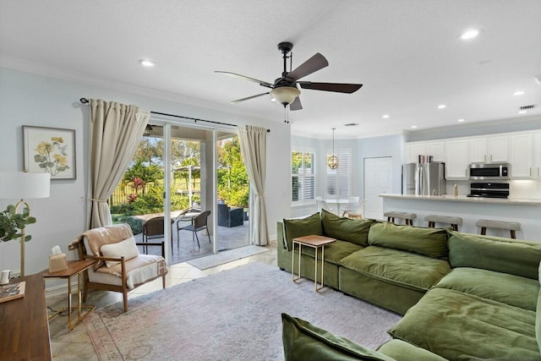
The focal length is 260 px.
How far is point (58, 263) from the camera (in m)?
2.566
